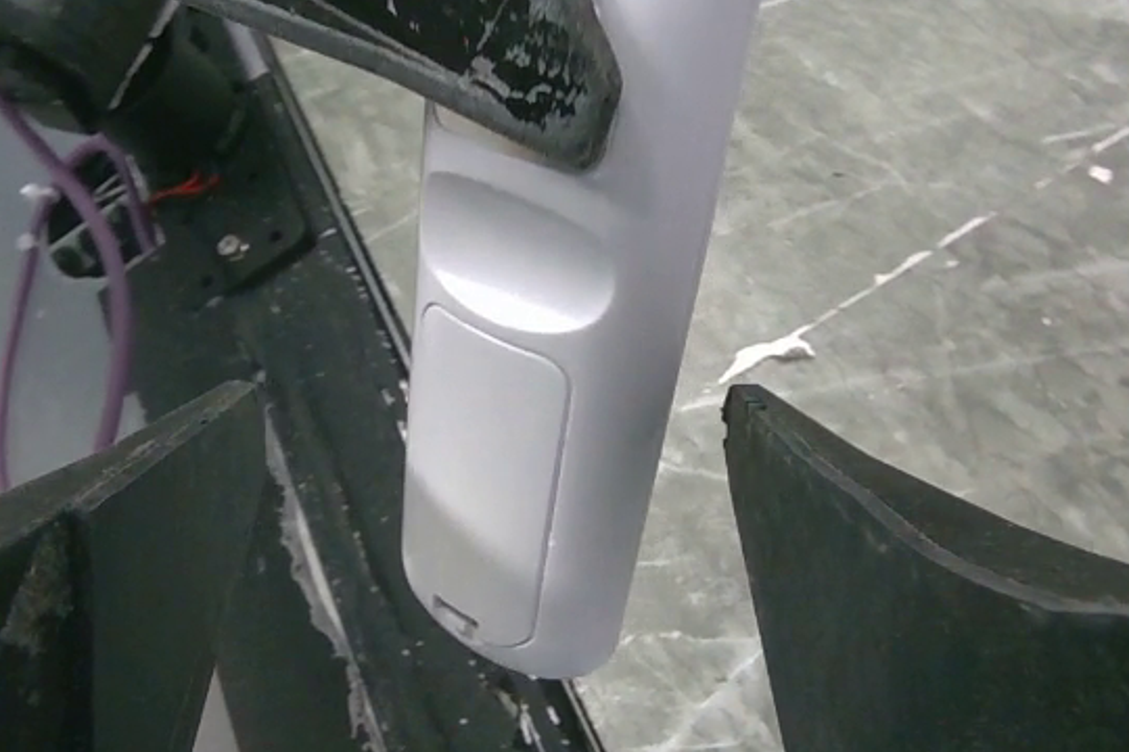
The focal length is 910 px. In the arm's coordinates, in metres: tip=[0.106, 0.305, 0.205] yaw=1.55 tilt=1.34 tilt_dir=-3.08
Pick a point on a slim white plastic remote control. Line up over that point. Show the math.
Slim white plastic remote control: pixel (561, 249)
Spot straight below the gripper: (489, 399)
Offset right in the picture ≈ 0.022 m
Offset up in the picture ≈ 0.009 m
Picture right, in the arm's axes = (cos(yaw), sin(yaw)) = (cos(1.55), sin(1.55)) = (0.021, 1.000)
Picture up, in the arm's axes = (-sin(yaw), cos(yaw)) = (-1.000, 0.021)
Move = offset right · picture right + offset up · picture up = 0.022 · (0.021, 1.000) + 0.009 · (-1.000, 0.021) = (-0.009, 0.022) m
Target = tip + move = (0.106, 0.305) + (-0.009, 0.022) = (0.097, 0.327) m
Distance to move = √((-0.009)² + 0.022²) = 0.024 m
Lined up already (within 0.02 m)? 0.024 ≥ 0.02, so no
